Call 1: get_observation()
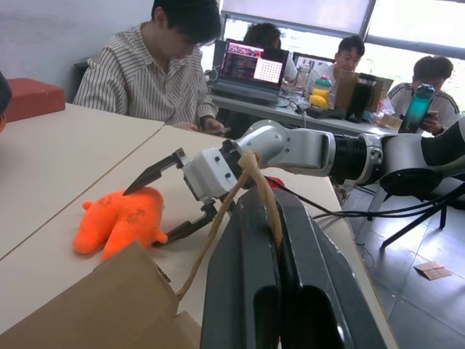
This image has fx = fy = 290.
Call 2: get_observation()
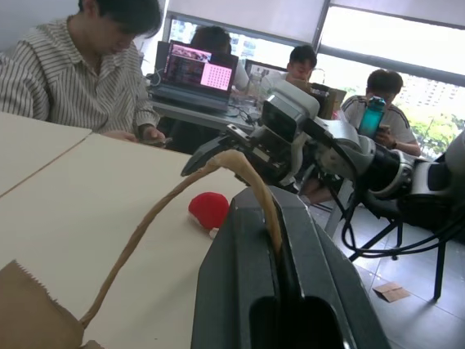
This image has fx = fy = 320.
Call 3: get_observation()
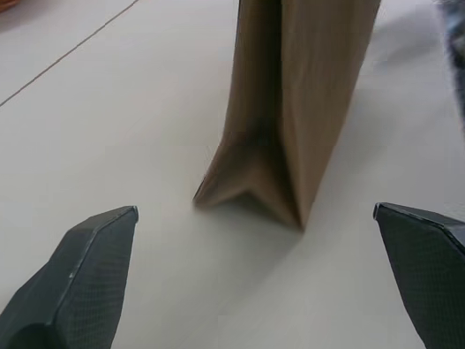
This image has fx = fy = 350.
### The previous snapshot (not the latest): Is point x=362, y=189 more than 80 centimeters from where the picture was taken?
No

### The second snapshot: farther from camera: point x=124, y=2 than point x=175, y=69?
No

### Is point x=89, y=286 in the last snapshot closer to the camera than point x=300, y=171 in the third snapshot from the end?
Yes

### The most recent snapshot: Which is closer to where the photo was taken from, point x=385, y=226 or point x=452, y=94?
Point x=385, y=226

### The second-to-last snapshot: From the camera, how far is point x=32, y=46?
81.1 centimeters

